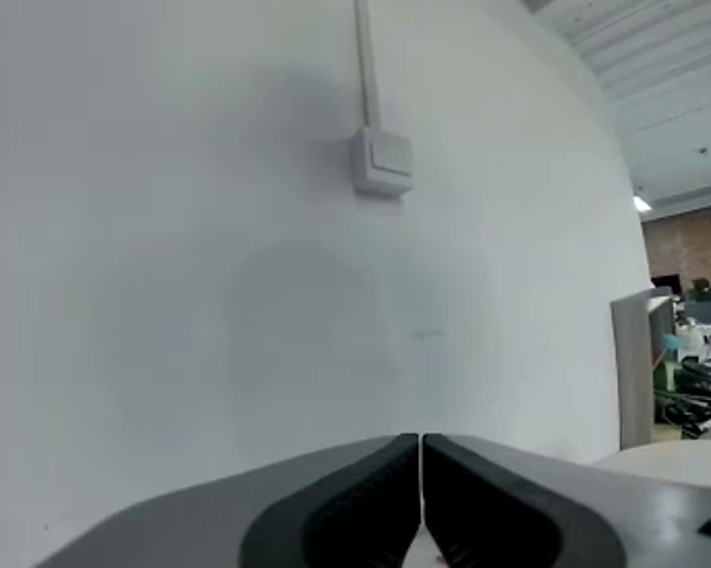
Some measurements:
How far does the spot at <141, 419> lie from the point of view of this shot? Report lengths in millimeters. A rough figure will do. Leave out the unit.
283

How far does the spot at <218, 243> lie from the point of view of this shot? Report lengths in millimeters. A rough figure will do. Leave out the unit.
346

How far does the spot at <552, 448> lie from the point of view of this shot? Report lengths in millimeters. A rough figure will do. Leave out the unit.
614

How far does the spot at <589, 272> lie from the point of view of this shot? Report lengths in millimeters. A rough figure will do. Leave out the unit.
843

How far does the spot at <635, 239> lie from the point of view of this shot? Report lengths in millimeters. A rough figure will do. Leave out the unit.
1295

How far does the spot at <486, 171> lie from the point of view of this shot? Report lengths in millimeters. A rough figure will do. Leave out the unit.
610

Give me the range from the camera to the spot at <697, 195>. Report lengths in millimeters. A rough figure will do. Leave out the unit.
3284

How far off is the spot at <589, 272> from the spot at <552, 448>? Report lengths in millimeters. A rough figure will do. Leave out the unit.
586

